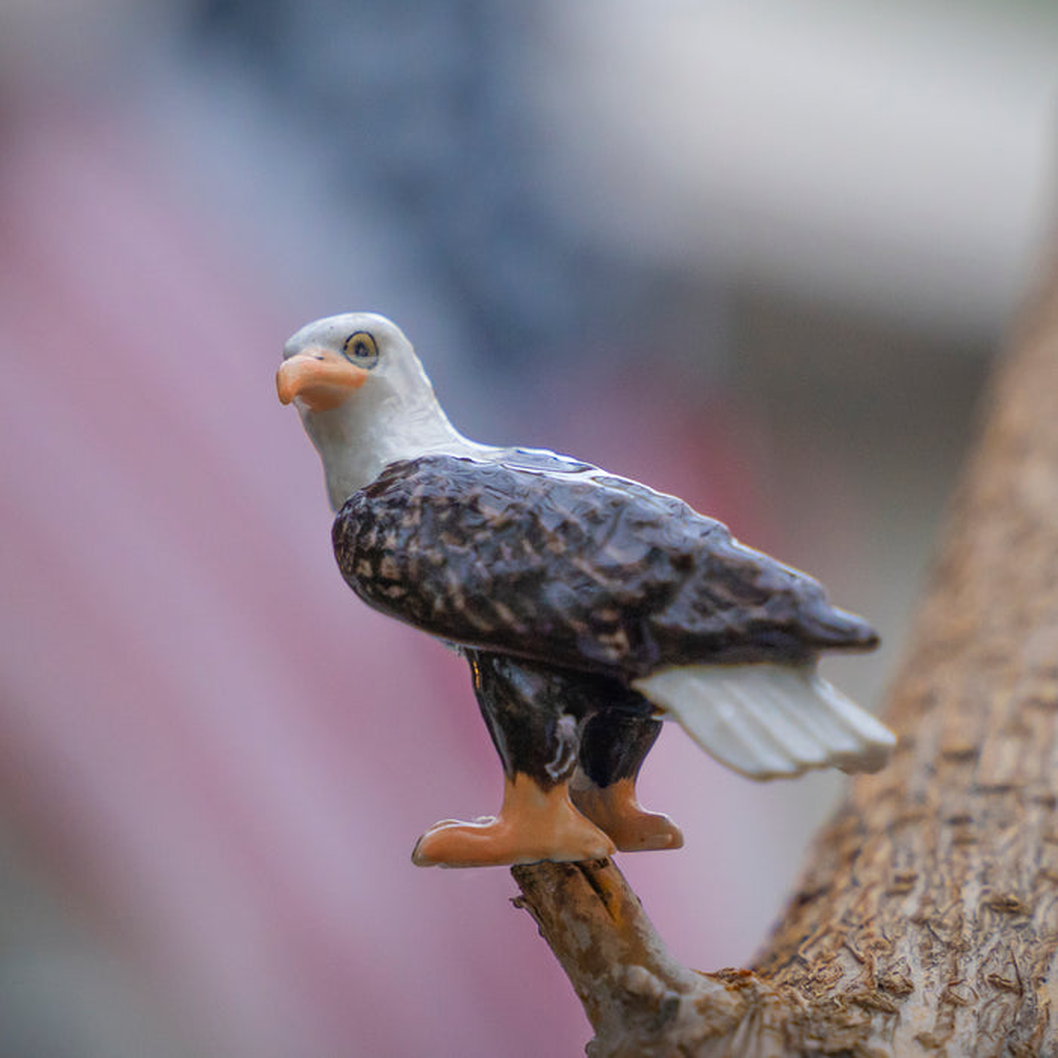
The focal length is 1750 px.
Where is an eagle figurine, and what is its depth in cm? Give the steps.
Position in the image: (567, 608)
Edge pixels: (277, 377), (880, 767)
Apparent span = sqrt((880 - 277)^2 + (767 - 377)^2) = 718 px
Physical span: about 5.5 cm
Distance = focal length * physical span / apparent span = 1750 * 5.5 / 718 = 13.4 cm
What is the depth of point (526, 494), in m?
0.135
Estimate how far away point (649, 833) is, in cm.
14.5
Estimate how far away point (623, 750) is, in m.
0.145
